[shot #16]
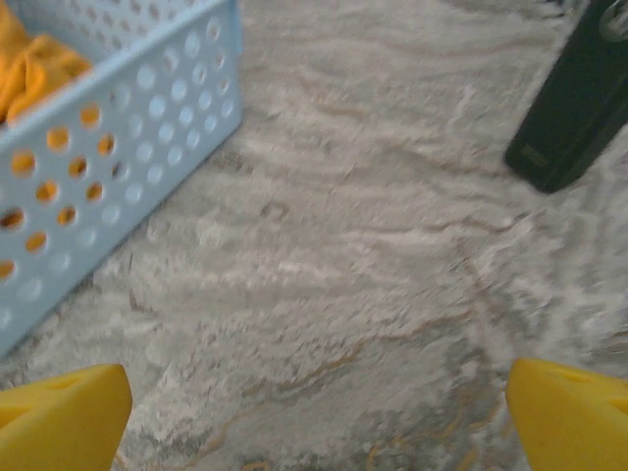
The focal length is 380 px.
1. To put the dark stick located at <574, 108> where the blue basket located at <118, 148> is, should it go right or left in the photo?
left
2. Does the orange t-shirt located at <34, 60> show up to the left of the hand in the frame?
yes
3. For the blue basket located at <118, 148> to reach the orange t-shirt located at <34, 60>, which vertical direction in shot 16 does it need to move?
up
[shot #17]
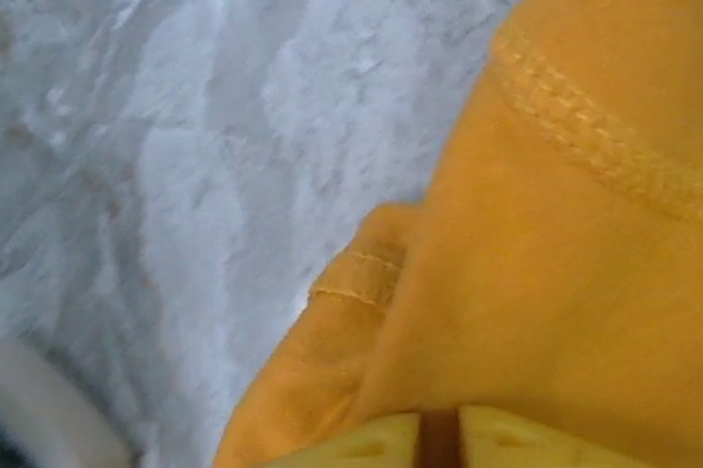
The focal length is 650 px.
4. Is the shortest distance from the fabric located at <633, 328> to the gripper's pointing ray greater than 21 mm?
yes
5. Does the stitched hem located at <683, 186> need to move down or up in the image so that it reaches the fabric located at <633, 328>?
down
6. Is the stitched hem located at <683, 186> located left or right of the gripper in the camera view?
right
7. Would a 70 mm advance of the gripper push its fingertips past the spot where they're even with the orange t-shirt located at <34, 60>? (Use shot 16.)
no
